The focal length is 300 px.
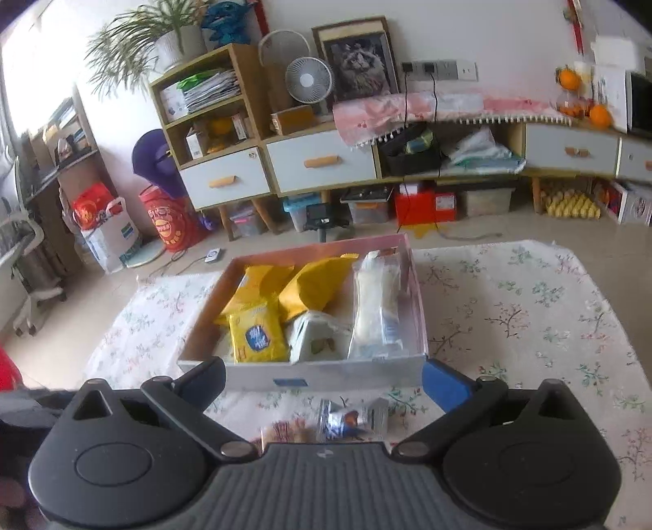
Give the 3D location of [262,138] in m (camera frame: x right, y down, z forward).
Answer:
(-0.228, -0.532, 0.966)

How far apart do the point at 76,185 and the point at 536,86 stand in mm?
2384

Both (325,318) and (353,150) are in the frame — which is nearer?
(325,318)

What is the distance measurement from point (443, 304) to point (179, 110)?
3.778 ft

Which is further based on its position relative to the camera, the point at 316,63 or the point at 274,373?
the point at 316,63

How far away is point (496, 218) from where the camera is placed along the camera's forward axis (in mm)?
1010

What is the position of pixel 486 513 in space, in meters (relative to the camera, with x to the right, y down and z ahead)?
(0.026, 0.037, 0.034)

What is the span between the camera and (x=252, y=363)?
0.263m

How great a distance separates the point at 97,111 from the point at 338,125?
1436 mm

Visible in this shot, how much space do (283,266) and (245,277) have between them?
0.056 m

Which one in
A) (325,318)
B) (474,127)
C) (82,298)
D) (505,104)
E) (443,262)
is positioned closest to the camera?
(325,318)

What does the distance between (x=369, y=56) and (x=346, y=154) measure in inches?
17.55

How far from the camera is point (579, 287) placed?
0.290m

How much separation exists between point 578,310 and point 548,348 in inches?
3.16

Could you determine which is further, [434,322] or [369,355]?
[434,322]

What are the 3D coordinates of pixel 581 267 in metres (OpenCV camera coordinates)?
(0.353, -0.029, 0.310)

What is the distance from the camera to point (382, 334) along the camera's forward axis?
0.810 ft

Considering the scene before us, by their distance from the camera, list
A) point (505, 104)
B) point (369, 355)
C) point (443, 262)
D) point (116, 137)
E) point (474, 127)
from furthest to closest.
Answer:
point (116, 137) → point (474, 127) → point (505, 104) → point (443, 262) → point (369, 355)

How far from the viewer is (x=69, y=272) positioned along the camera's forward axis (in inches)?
64.31

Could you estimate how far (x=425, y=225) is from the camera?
3.475ft

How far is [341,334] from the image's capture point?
26.9 centimetres

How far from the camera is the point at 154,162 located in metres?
1.077

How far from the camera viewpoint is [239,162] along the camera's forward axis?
1.011 m
